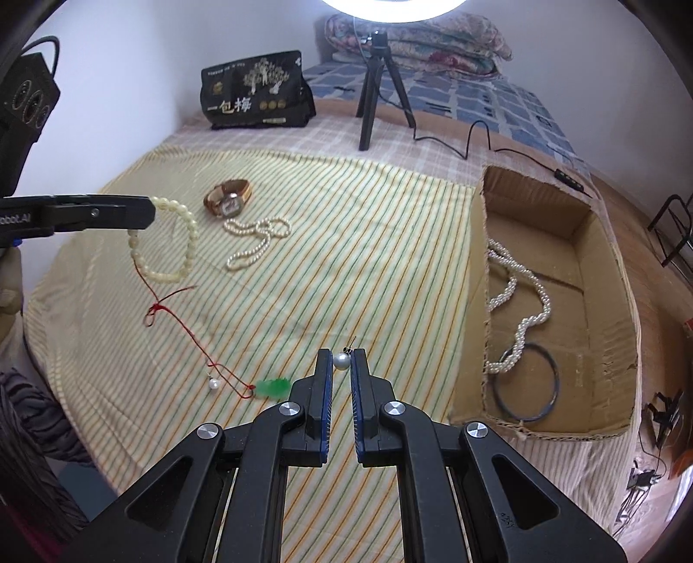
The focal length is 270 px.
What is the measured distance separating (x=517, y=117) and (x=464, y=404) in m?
0.842

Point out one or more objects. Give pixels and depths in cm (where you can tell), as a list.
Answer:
- small silver pearl earring (341, 361): 12.3 cm
- pale-green bead bracelet (182, 242)
- brown cardboard box (606, 277)
- green jade pendant (273, 387): 19.1 cm

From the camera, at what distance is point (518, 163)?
352 mm

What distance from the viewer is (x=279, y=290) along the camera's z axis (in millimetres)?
235

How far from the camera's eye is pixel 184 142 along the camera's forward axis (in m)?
0.436

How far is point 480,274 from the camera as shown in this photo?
178mm

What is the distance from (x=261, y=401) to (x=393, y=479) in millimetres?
115

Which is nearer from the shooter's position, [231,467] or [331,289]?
[231,467]

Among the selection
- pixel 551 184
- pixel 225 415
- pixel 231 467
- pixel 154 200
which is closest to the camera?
pixel 231 467

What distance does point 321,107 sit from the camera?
0.471 metres

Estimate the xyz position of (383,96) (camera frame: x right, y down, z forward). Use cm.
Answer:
(10.6, -48.3, 54.1)

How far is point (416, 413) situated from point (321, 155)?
0.367m

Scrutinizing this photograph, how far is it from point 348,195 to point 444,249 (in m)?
0.126

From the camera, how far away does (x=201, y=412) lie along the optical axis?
0.589 feet

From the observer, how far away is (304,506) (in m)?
0.142

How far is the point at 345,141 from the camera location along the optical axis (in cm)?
37.8

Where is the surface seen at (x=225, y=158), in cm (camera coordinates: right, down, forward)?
(-19.0, -21.1, 36.9)
